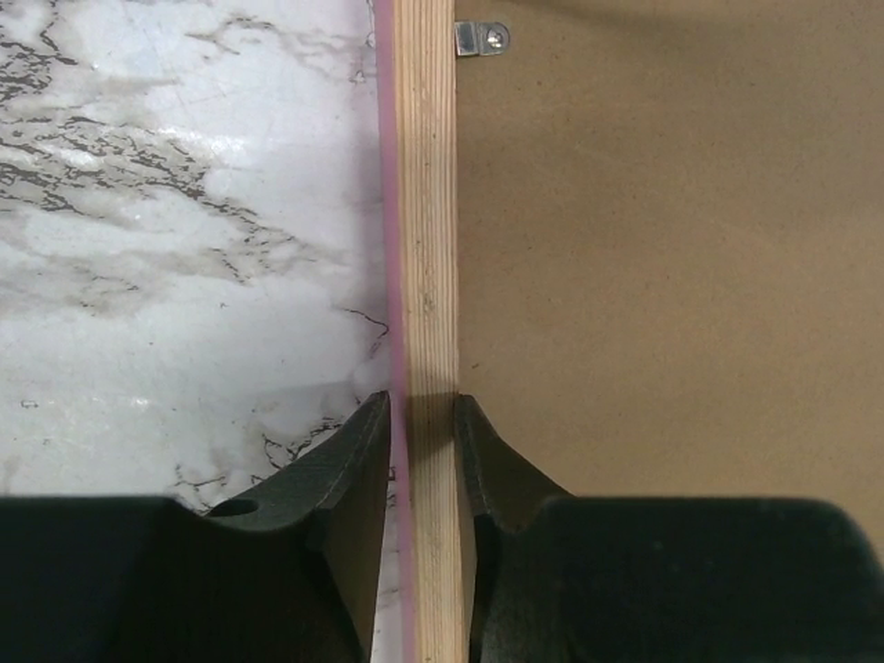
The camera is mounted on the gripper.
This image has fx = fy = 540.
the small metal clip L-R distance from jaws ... 1.4 cm right
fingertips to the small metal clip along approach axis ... 6.4 cm
